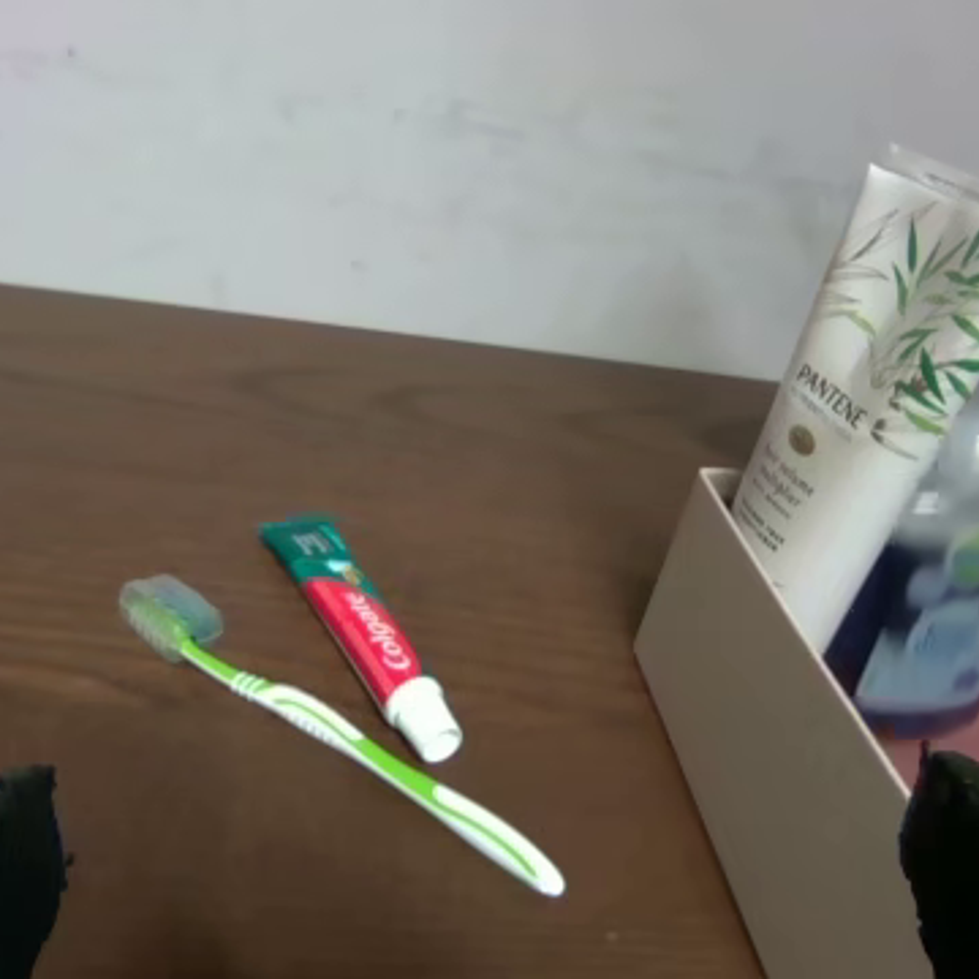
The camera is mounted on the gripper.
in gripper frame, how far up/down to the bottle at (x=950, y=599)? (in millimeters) Down: 96 mm
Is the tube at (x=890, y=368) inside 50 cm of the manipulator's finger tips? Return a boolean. True
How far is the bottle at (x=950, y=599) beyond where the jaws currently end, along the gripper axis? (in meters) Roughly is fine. 0.19 m
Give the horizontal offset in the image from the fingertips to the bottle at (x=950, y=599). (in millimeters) Right: 168 mm
